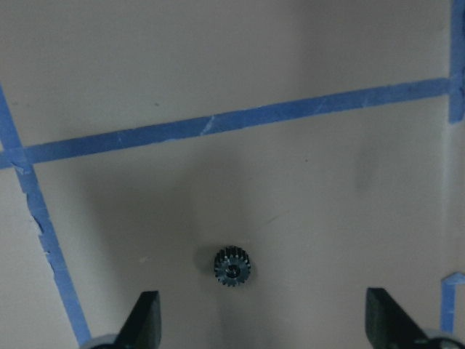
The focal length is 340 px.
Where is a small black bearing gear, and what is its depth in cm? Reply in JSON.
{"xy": [231, 259], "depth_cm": 19.5}
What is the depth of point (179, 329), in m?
0.22
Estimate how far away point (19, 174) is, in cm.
18.3
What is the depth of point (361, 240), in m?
0.21
